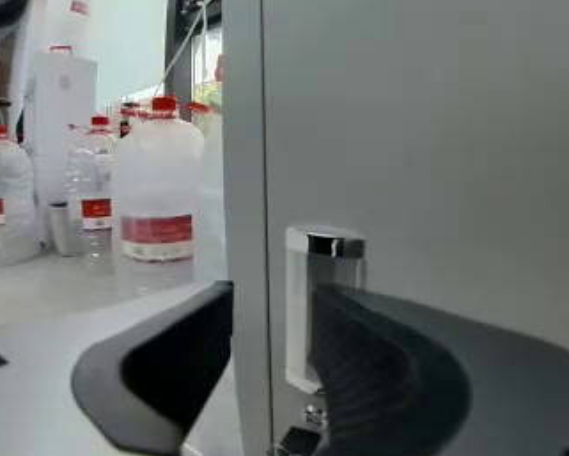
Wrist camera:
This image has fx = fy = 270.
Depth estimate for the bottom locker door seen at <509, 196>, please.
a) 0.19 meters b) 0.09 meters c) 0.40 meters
b
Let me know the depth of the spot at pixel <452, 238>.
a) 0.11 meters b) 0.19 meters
a
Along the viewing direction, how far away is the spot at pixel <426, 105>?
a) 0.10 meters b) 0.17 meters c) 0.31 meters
a
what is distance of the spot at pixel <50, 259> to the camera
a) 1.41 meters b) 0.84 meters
b
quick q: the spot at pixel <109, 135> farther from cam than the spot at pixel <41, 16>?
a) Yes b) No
b
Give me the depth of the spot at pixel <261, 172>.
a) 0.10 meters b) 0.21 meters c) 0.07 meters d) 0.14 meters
d
